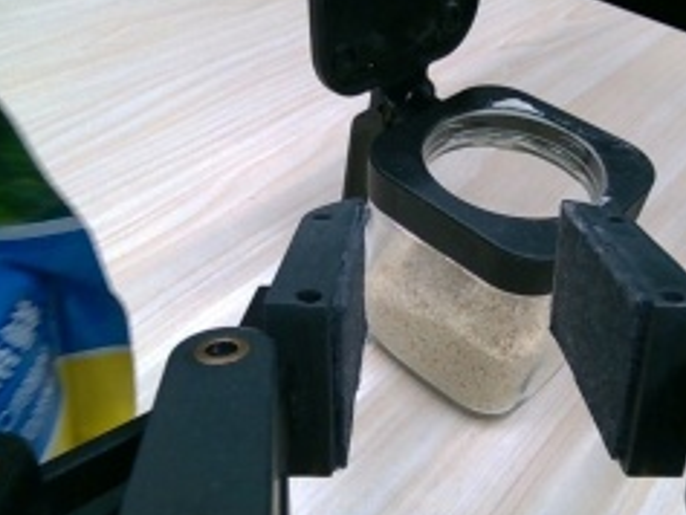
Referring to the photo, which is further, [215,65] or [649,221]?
[215,65]

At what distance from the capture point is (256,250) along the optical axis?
279 millimetres

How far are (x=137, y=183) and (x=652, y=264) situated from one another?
26.7cm

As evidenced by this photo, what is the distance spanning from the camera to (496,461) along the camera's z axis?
207 millimetres

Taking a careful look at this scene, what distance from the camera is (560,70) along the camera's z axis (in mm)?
405

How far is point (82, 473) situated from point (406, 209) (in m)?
0.127

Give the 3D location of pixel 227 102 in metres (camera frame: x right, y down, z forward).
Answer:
(-0.064, -0.087, 0.364)

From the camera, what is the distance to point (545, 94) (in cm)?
38.3

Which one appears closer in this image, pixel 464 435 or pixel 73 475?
pixel 73 475

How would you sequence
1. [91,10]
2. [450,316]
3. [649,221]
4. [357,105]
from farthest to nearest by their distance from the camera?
[91,10]
[357,105]
[649,221]
[450,316]

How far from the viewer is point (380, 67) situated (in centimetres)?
20.1

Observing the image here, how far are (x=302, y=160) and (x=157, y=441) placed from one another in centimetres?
27.1

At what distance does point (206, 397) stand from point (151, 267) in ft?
0.695

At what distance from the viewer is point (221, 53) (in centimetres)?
40.4

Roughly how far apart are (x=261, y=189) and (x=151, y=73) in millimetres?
129

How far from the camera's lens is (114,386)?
9.4 centimetres

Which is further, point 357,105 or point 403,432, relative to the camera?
point 357,105

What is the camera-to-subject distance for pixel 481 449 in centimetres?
21.0

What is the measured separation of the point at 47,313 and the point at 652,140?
351 mm

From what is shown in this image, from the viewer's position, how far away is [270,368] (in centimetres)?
7.3

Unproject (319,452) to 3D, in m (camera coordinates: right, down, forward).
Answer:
(-0.003, 0.026, 0.083)

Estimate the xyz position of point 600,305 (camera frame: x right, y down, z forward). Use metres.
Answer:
(0.038, 0.007, 0.089)

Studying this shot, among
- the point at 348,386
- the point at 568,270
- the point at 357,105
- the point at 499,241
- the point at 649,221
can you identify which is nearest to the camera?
the point at 348,386
